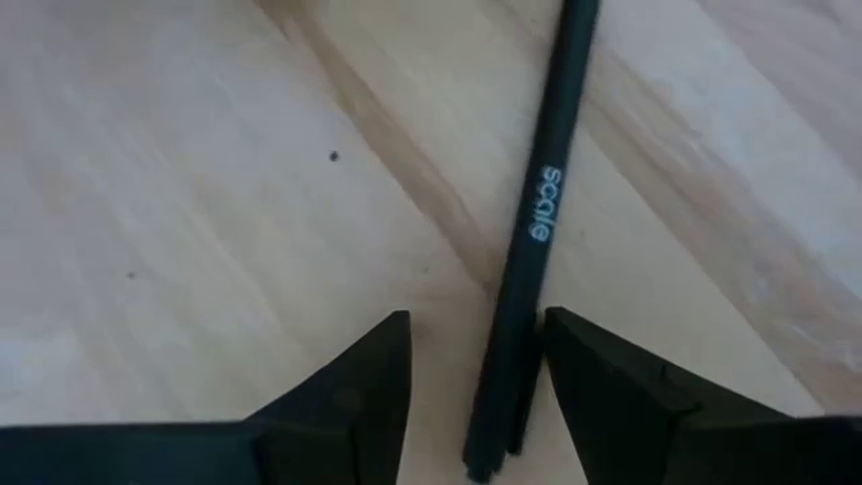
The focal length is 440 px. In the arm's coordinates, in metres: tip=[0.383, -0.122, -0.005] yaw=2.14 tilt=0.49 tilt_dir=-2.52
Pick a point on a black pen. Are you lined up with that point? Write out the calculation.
Black pen: pixel (531, 256)
Going straight down, the gripper lands at: (474, 322)
Error right in the picture: about 0.014 m
Error up in the picture: about 0.016 m
Picture right, in the arm's axes = (cos(yaw), sin(yaw)) = (cos(2.14), sin(2.14)) = (-0.539, 0.842)
Picture up, in the arm's axes = (-sin(yaw), cos(yaw)) = (-0.842, -0.539)
Move = error right * picture right + error up * picture up = 0.014 * (-0.539, 0.842) + 0.016 * (-0.842, -0.539) = (-0.021, 0.003) m
New position = tip + move = (0.383, -0.122) + (-0.021, 0.003) = (0.362, -0.119) m
Length of the move = sqrt((-0.021)^2 + 0.003^2) = 0.021 m
Lined up (within 0.02 m)? 0.021 >= 0.02, so no
